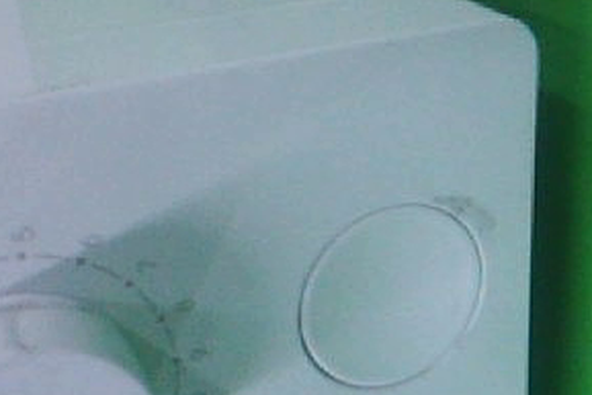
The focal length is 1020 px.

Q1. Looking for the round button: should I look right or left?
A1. Right.

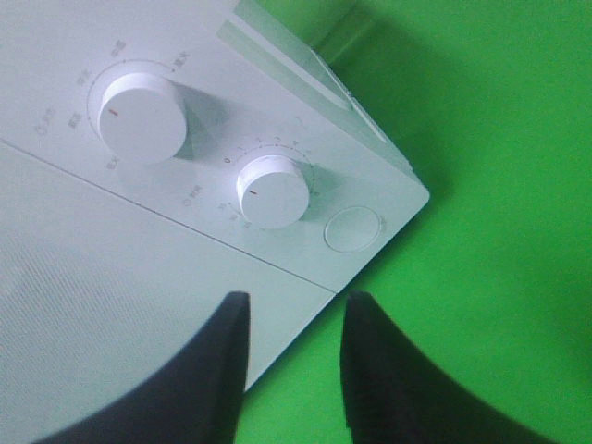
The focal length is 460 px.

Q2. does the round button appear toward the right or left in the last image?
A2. Left.

